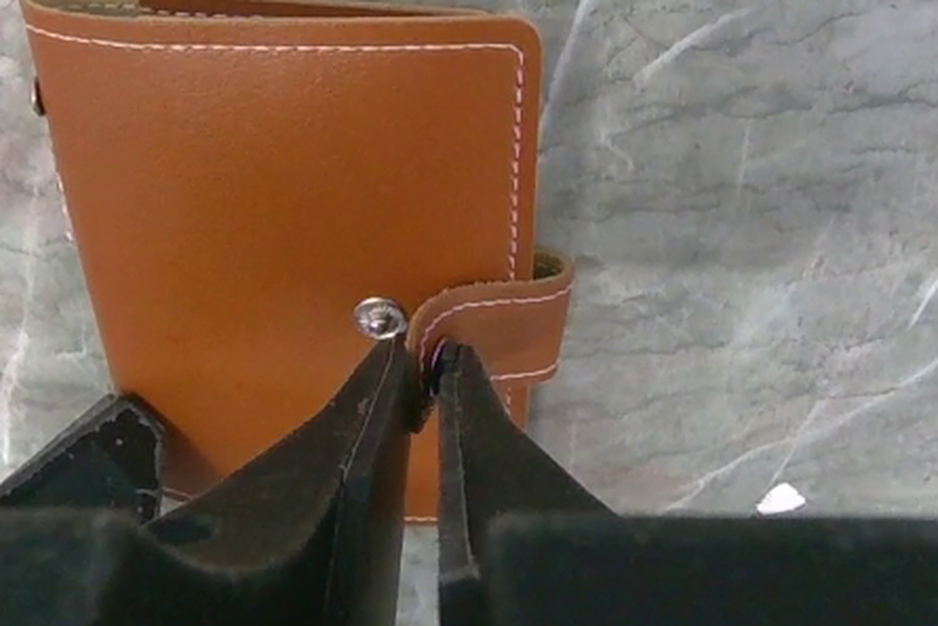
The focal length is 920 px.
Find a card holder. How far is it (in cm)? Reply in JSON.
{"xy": [296, 133], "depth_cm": 13.7}
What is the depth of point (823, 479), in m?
0.190
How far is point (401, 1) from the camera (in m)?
0.142
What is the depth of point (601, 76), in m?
0.147
